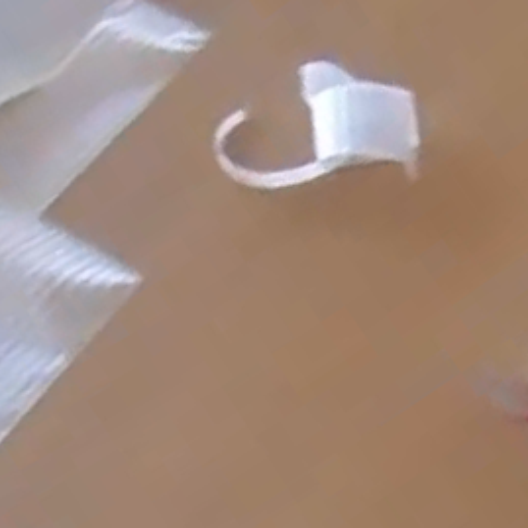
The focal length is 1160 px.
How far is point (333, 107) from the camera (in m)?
1.613
